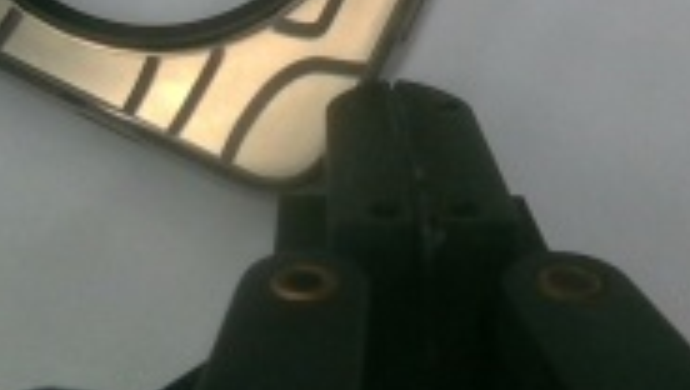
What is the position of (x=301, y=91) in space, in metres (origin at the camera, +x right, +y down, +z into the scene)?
(-0.005, -0.012, 0.096)

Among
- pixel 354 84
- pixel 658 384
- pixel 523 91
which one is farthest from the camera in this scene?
pixel 523 91

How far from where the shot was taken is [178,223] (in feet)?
0.366

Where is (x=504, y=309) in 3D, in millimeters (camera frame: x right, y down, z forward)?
(13, 9, 68)

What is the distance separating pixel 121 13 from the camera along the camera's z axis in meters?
0.115

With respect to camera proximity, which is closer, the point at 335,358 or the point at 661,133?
the point at 335,358

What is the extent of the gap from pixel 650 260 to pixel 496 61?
0.035 m

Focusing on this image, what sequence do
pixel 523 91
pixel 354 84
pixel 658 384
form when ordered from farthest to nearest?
pixel 523 91
pixel 354 84
pixel 658 384

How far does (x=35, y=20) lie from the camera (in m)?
0.102

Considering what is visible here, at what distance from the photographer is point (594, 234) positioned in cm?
11.7

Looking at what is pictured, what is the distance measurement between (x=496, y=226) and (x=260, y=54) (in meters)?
0.039

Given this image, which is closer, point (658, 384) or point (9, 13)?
point (658, 384)

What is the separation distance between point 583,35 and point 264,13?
0.051 metres

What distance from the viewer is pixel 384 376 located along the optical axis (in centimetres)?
7.5

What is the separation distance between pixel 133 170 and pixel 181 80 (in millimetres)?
21

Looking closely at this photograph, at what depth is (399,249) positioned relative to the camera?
0.237 ft

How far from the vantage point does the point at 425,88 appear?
97mm

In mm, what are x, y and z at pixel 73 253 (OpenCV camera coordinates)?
(-37, 8, 110)

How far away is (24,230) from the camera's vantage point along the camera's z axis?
0.109 metres

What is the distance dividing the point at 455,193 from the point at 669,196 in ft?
0.184

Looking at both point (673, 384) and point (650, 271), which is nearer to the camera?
point (673, 384)

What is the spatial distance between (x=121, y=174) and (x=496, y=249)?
0.059 meters

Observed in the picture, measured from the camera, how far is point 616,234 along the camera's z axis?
117 millimetres
